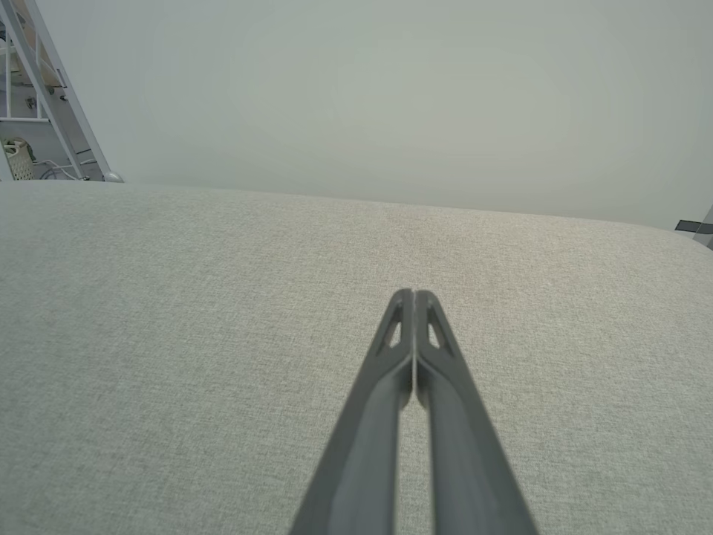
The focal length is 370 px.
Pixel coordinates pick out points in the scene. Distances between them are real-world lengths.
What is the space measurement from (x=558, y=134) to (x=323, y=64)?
1.240 ft

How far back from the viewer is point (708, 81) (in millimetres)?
417

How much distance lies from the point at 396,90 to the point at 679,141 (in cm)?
42.8

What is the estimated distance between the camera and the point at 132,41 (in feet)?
2.134

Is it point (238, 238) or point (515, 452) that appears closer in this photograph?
point (515, 452)

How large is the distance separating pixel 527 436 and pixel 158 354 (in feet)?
0.845

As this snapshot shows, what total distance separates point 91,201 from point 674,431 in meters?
0.626

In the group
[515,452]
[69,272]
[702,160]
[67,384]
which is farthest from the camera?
[702,160]

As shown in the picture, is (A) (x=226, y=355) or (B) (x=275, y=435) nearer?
(B) (x=275, y=435)

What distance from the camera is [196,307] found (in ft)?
1.019

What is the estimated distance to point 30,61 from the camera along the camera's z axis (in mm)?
1235

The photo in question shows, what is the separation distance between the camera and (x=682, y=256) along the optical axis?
0.363 m

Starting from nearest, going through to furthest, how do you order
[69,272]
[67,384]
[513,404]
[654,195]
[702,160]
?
[513,404]
[67,384]
[69,272]
[702,160]
[654,195]

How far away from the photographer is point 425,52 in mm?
512

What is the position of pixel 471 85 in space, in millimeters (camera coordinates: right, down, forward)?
(169, -269, 519)

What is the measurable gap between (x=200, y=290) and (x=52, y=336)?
0.351 ft

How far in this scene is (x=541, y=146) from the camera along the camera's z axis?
0.537 meters

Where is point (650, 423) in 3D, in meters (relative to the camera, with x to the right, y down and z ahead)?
(0.190, 0.102, 0.211)

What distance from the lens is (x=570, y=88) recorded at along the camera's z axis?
47.8cm

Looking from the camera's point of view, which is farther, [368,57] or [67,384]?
[368,57]

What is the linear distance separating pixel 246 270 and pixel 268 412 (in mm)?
148

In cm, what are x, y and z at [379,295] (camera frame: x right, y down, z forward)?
(2.0, 2.4, 31.3)

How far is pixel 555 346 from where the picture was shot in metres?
0.263
